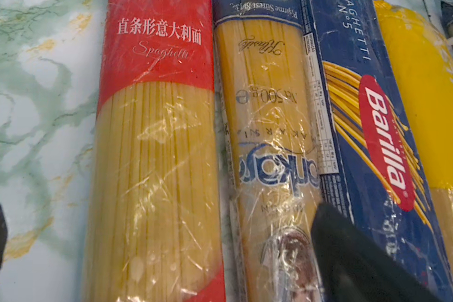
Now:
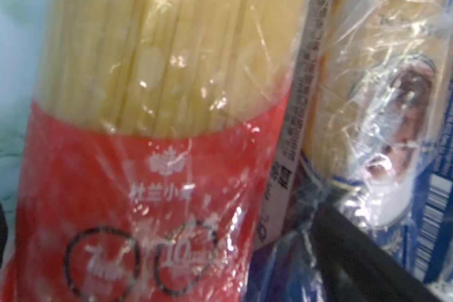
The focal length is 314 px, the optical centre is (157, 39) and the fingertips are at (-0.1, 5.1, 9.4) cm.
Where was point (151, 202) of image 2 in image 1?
out of view
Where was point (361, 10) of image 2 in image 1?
[251, 205]
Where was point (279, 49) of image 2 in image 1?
[206, 241]
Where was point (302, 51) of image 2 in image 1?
[232, 237]
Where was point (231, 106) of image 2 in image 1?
[185, 283]
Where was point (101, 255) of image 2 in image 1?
out of view
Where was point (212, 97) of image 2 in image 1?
[173, 279]
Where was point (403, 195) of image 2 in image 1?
out of view
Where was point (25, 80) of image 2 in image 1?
[72, 297]
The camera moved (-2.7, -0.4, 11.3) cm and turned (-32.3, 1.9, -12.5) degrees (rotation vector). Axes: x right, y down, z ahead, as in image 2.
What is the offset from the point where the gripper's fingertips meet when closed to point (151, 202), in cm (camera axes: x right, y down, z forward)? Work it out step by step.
Same point in image 1: out of view, so can't triangulate
Estimated depth ≈ 8.1 cm
Right of the camera ≈ -0.2 cm
Down from the camera ≈ 4.0 cm
Offset = (right, down, depth) − fingertips = (-0.2, 4.0, 8.1) − (-0.1, 5.1, 9.4) = (-0.1, -1.1, -1.3) cm
Is that point where the fingertips would close? maybe
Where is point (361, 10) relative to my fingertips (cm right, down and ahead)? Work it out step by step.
Same point in image 1: (251, 205)
Lens distortion: small
Corrected for the turn = (251, 205) rotated by (32.3, -1.9, 12.5) degrees = (214, 28)
Shift in x = 214 − 361 = -147 px
Pixels from centre = 214 − 157 = 57 px
Depth = (focal length × move right − pixels from centre × move ahead) / shift = (314 × (-2.7) − 57 × 11.3) / (-147) = (-847.8 − 644.1) / (-147) = -1491.9 / (-147) = 10.1 cm
Right of the camera = (x − centre x) × depth / focal length = (361 − 157) × 10.1 / 314 = 6.6 cm
Down from the camera = (y − centre y) × depth / focal length = (10 − 39) × 10.1 / 314 = -0.9 cm
Offset = (right, down, depth) − fingertips = (6.6, -0.9, 10.1) − (-0.1, 5.1, 9.4) = (6.7, -6.0, 0.7) cm
Is that point where the fingertips would close? no
